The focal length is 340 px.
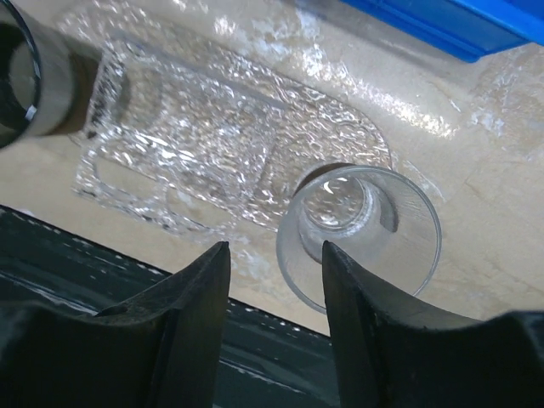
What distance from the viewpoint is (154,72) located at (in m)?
0.182

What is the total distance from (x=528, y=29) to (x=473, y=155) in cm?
11.4

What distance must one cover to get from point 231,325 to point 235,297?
0.091ft

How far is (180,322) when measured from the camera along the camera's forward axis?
74 millimetres

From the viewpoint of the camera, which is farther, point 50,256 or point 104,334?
point 50,256

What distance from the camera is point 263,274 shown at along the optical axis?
0.979 ft

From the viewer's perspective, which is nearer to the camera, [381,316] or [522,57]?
[381,316]

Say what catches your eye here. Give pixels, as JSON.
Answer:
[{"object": "clear cup", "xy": [361, 229]}]

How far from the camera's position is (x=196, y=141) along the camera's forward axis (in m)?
0.267

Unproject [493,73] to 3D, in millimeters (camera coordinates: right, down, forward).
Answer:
(161, -102, 248)

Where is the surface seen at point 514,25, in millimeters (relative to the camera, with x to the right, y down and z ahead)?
(118, -92, 166)

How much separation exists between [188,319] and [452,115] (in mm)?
257

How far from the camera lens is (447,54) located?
246mm

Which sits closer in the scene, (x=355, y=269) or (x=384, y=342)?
(x=384, y=342)

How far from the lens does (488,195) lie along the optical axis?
27.3 centimetres

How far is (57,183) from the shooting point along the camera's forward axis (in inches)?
11.11

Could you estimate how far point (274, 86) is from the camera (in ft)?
0.840
